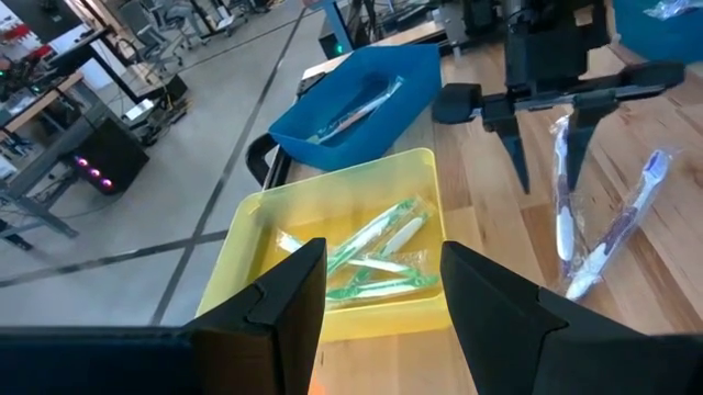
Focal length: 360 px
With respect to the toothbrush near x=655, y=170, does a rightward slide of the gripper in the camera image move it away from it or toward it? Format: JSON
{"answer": "toward it"}
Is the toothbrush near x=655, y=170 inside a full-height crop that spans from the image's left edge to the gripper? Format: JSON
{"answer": "no"}
